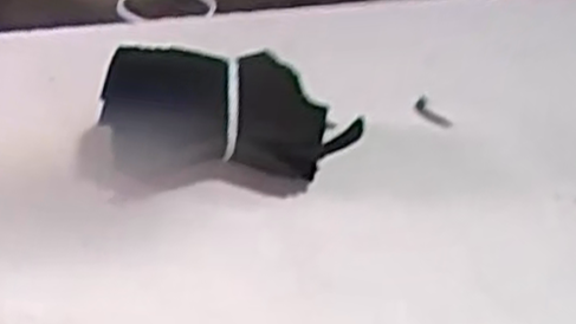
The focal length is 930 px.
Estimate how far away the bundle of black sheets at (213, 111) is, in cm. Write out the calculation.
Endpoints: (98, 114), (363, 130)
Actual size ≈ 10.9 cm
Size in pixels = √((363 − 98)² + (130 − 114)²) = 265 px
Distance from the camera = focal length × actual size / size in pixels = 930 × 10.9 / 265 = 38.3 cm
